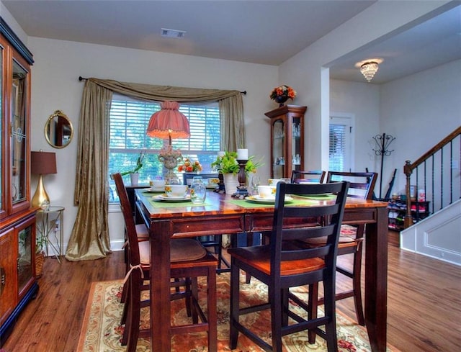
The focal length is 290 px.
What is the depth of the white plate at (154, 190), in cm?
230.5
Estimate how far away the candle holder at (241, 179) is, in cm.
199.5
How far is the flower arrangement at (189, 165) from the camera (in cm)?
351.2
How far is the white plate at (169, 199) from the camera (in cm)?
170.8
